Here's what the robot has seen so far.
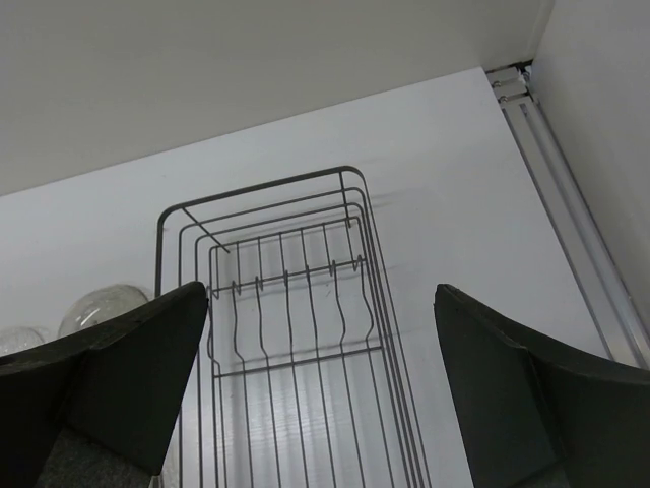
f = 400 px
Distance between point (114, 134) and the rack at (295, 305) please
~15 inches
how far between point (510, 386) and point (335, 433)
~16 inches
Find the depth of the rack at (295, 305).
~20 inches
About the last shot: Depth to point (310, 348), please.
~19 inches
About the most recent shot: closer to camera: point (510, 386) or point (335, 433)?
point (510, 386)
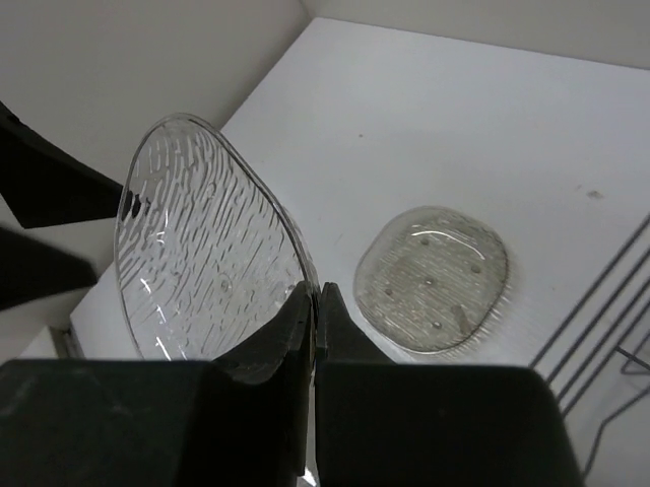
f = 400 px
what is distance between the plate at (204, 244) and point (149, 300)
~2 inches
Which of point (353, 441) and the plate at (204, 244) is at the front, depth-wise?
point (353, 441)
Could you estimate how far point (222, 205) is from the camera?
~7 inches
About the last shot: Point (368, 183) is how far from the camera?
~20 inches
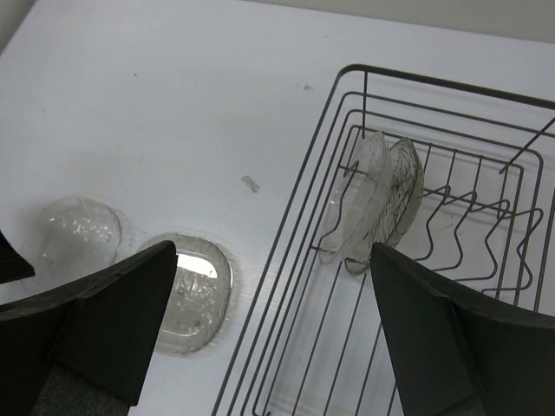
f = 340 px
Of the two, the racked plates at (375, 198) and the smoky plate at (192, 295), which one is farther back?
the smoky plate
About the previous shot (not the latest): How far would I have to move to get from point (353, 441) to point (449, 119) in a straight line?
~20 inches
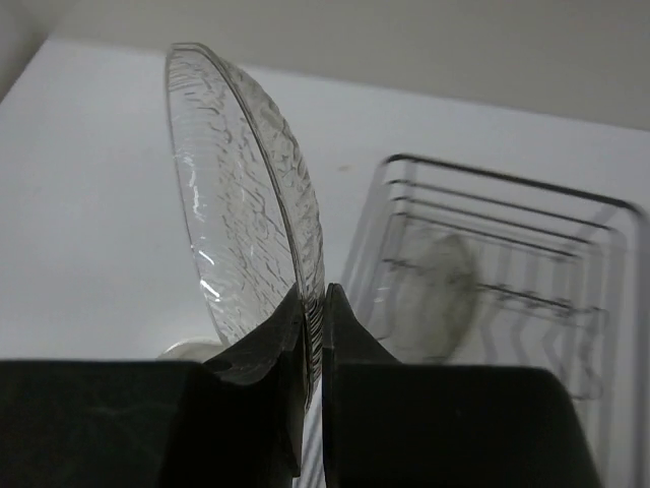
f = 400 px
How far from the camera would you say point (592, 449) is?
~15 inches
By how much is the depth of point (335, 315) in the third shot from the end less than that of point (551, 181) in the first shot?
17 inches
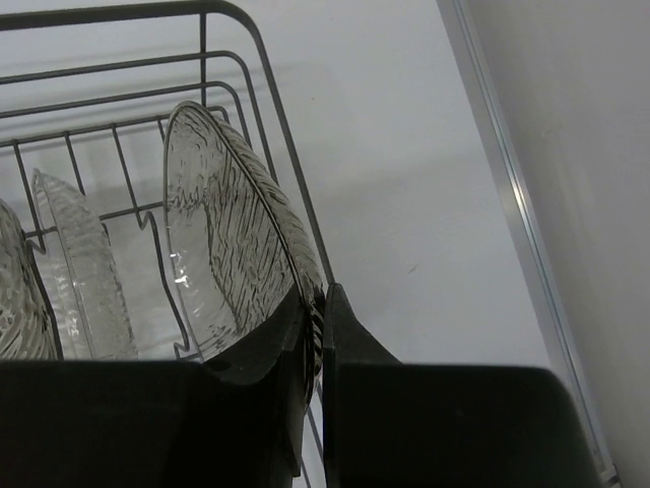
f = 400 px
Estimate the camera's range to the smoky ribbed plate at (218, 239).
~8 inches
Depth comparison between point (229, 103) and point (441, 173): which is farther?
point (441, 173)
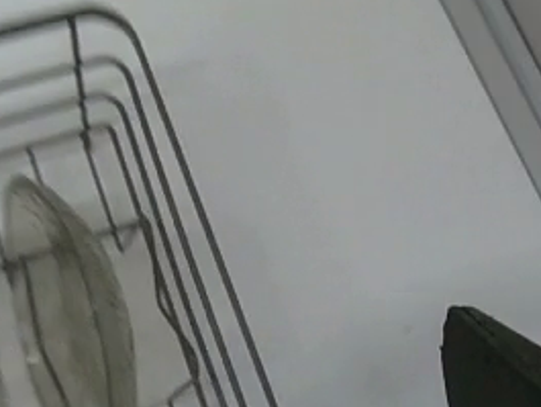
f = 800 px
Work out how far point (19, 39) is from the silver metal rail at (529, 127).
~13 inches
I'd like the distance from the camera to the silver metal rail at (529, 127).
~21 inches
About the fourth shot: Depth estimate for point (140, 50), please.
~25 inches
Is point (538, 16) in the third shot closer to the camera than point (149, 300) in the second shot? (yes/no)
no
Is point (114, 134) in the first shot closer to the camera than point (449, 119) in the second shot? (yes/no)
no
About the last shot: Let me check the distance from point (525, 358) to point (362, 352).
~14 inches
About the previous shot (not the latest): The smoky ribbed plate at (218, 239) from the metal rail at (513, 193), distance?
~13 inches
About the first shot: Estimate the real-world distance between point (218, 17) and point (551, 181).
~18 inches
